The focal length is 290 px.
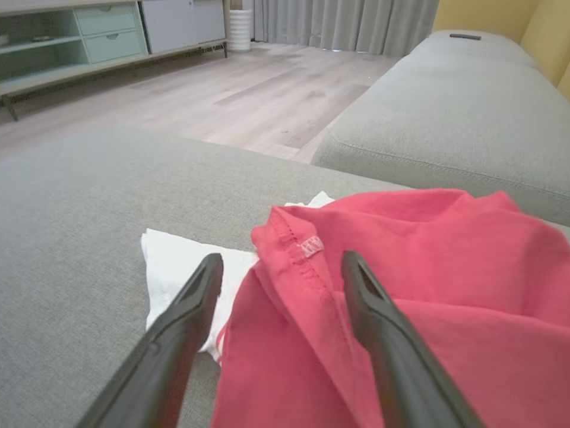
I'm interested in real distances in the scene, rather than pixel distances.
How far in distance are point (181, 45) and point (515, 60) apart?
2.23 meters

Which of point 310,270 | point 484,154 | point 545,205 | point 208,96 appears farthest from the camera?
point 208,96

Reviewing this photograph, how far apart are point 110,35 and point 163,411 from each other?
2.41 metres

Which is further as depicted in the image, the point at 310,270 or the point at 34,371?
the point at 34,371

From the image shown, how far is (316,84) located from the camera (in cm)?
221.5

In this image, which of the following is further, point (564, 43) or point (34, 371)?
point (564, 43)

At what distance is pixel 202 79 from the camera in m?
2.26

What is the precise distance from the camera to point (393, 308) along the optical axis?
0.08 meters

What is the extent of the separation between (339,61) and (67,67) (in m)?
2.24

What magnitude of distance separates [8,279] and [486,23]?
2881 millimetres

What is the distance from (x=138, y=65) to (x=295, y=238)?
9.928 ft

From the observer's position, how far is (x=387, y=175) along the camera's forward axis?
1.731 feet

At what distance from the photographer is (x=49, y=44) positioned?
5.282ft

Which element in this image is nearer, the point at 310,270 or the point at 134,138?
the point at 310,270

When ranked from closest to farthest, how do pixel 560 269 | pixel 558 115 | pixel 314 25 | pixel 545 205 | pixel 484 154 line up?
pixel 560 269 → pixel 545 205 → pixel 484 154 → pixel 558 115 → pixel 314 25

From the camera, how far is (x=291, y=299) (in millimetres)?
98

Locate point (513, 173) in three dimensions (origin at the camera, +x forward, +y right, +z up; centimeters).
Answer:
(46.9, 36.0, 6.4)

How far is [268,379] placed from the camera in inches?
4.79

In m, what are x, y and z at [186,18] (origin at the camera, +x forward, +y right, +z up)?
(2.351, -0.771, 1.521)

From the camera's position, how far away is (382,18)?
314.2 cm

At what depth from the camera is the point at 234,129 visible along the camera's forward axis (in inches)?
58.25

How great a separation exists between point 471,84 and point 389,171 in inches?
18.55

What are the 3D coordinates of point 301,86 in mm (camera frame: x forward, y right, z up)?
(2153, 114, 899)
